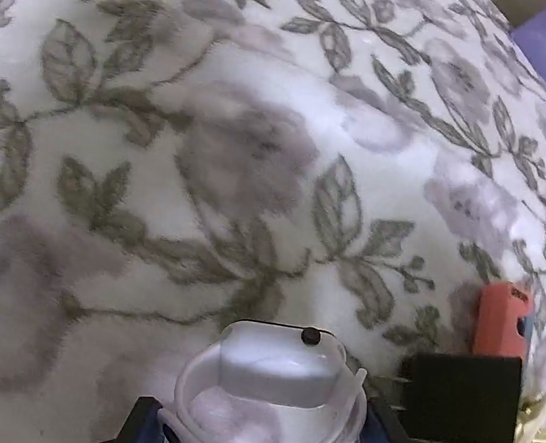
1. Pick the nearer of the spot at pixel <518, 5> and the spot at pixel <346, 162>.
A) the spot at pixel <518, 5> B) the spot at pixel <346, 162>
B) the spot at pixel <346, 162>
2. Estimate how far from the lens the spot at pixel <365, 0> is.
A) 254 millimeters B) 599 millimeters C) 918 millimeters D) 390 millimeters
A) 254 millimeters
3. Tell me how far into the scene the spot at pixel <368, 253> sits, measured from the camera.
A) 710 millimeters B) 1396 millimeters C) 184 millimeters D) 361 millimeters
C) 184 millimeters
4. What's the camera's distance to the spot at pixel <355, 76>?
A) 372 millimeters B) 220 millimeters C) 131 millimeters
B) 220 millimeters
5. Say how far the spot at pixel <517, 321> is from the spot at pixel <518, 5>.
A) 2846 millimeters B) 1454 millimeters C) 743 millimeters D) 380 millimeters
D) 380 millimeters
6. From the camera's point of view, which is nearer: the spot at pixel <517, 321> or the spot at pixel <31, 399>?
A) the spot at pixel <31, 399> B) the spot at pixel <517, 321>
A) the spot at pixel <31, 399>
